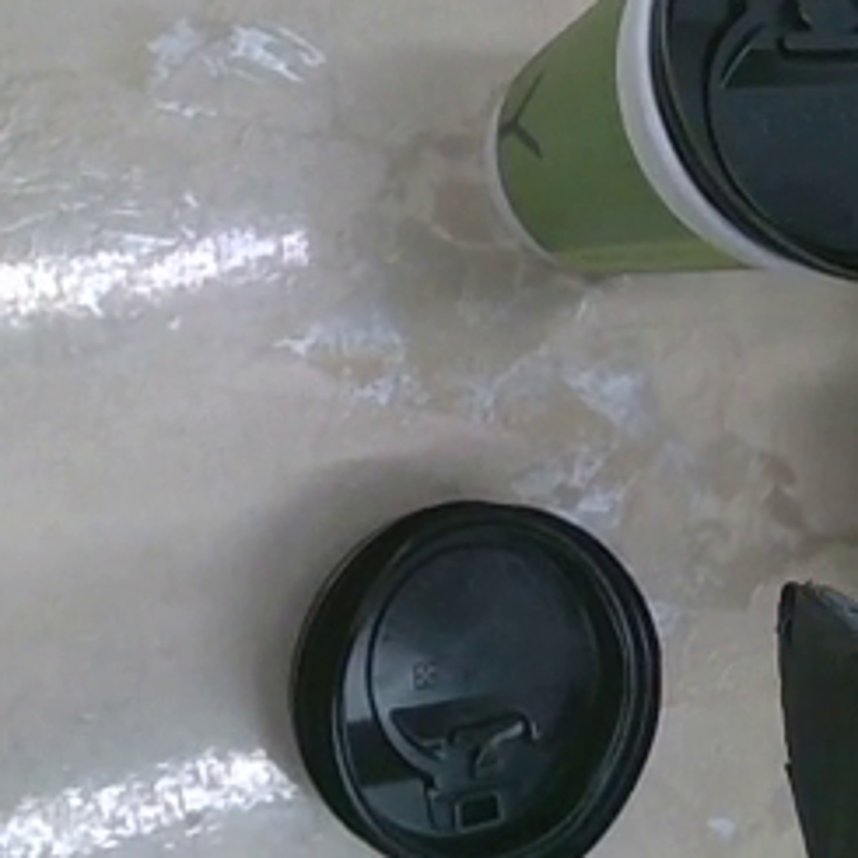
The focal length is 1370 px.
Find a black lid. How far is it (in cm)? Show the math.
Pixel: (478, 660)
Edges: (383, 854), (571, 525)
Span in pixels = √((571 − 383)² + (854 − 525)²) = 379 px
True span ≈ 9.1 cm
Depth = focal length × true span / span in pixels = 1370 × 9.1 / 379 = 32.9 cm
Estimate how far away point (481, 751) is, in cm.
33.5
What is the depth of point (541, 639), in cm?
34.7
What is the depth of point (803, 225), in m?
0.28
